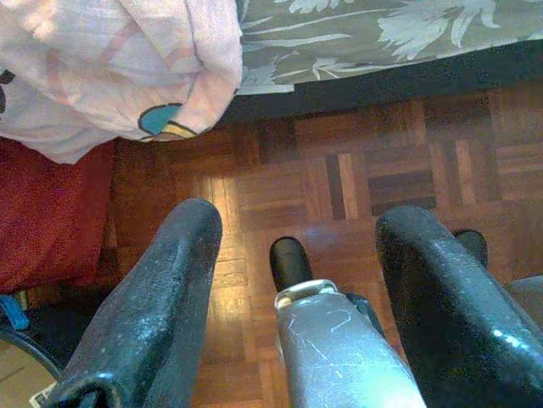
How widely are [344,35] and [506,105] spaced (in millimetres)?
499

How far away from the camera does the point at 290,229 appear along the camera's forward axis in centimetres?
68.4

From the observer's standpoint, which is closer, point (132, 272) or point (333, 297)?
point (132, 272)

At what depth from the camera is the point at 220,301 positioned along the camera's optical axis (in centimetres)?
68.6

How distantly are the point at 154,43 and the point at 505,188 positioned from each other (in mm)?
690

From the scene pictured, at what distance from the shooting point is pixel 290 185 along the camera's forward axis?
0.686 m

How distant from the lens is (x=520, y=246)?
0.673 m

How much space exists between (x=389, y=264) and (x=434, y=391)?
3.3 cm

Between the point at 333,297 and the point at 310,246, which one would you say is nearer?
the point at 333,297

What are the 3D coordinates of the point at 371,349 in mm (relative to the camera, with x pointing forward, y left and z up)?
(180, -50, -77)

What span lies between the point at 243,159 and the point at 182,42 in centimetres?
41.4

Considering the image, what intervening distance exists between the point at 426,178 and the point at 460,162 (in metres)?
0.075

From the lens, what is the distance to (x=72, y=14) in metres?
0.242

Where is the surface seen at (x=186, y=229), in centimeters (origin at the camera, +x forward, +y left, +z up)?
(8.0, 2.1, -0.6)

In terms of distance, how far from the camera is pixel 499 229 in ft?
2.216

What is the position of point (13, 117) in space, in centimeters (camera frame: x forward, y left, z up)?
(36.3, 28.0, 9.0)

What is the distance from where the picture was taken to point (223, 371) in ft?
2.248

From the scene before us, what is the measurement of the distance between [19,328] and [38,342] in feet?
0.095

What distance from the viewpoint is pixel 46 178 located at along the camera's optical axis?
1.689 feet

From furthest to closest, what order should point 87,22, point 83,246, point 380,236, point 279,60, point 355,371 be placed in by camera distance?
point 83,246
point 279,60
point 87,22
point 355,371
point 380,236

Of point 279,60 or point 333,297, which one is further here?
point 279,60

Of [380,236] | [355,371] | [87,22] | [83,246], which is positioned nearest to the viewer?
[380,236]

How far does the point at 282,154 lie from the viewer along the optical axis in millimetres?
686
